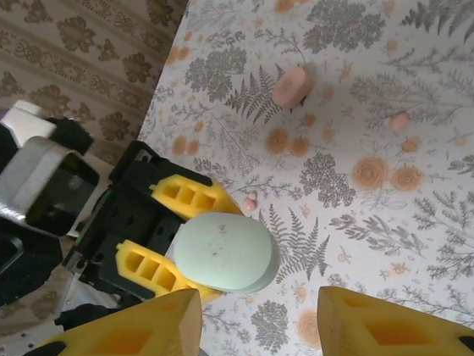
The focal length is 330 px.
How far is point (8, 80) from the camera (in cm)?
58.0
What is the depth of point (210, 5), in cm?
66.2
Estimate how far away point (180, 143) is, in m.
0.613
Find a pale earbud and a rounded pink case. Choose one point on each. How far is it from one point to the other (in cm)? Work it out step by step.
Pale earbud: pixel (250, 203), depth ~ 47.4 cm
Rounded pink case: pixel (291, 86), depth ~ 45.6 cm
Gap across the image ~ 17.2 cm
Depth gap = 47.4 - 45.6 = 1.8 cm
Distance = sqrt(gap across the image**2 + depth gap**2) = sqrt(17.2**2 + 1.8**2) = 17.3 cm
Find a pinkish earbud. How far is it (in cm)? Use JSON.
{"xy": [399, 121], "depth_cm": 37.0}
